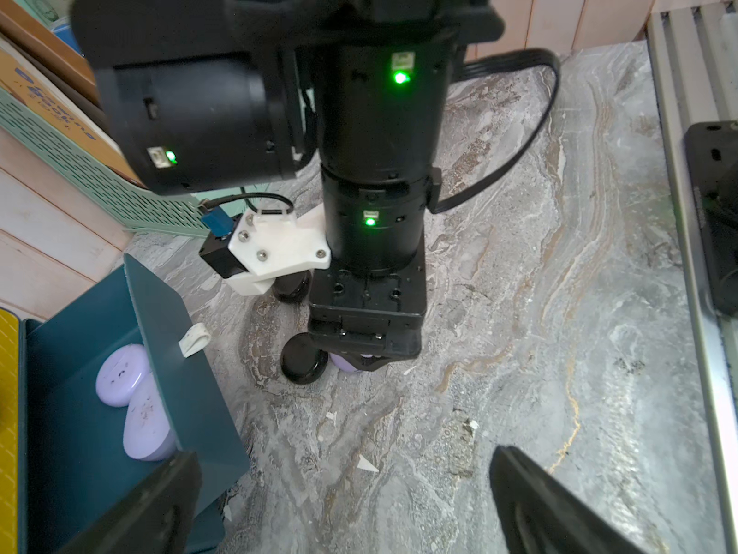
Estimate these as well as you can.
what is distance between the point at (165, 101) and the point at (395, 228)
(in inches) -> Straight line: 3.9 inches.
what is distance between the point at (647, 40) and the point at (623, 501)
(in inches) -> Straight line: 19.8 inches.
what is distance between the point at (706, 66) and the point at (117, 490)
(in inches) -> Straight line: 26.5 inches.
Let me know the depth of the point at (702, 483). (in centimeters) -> Close to 21.3 centimeters.
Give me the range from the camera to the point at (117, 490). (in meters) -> Approximately 0.200 meters.
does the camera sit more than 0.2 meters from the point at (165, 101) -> no
